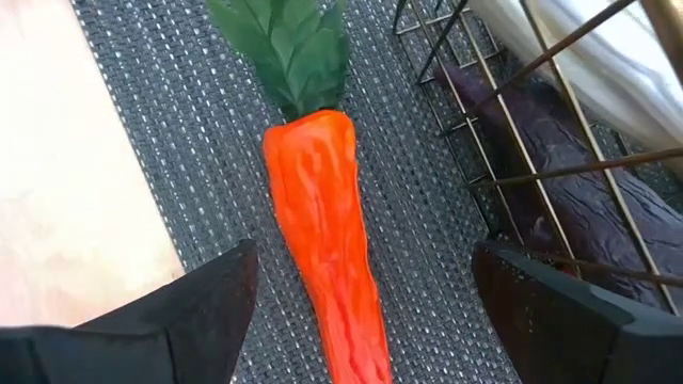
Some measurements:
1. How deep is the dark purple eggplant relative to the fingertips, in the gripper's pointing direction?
1.8 cm
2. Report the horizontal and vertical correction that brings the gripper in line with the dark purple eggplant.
right by 8.3 cm; up by 0.2 cm
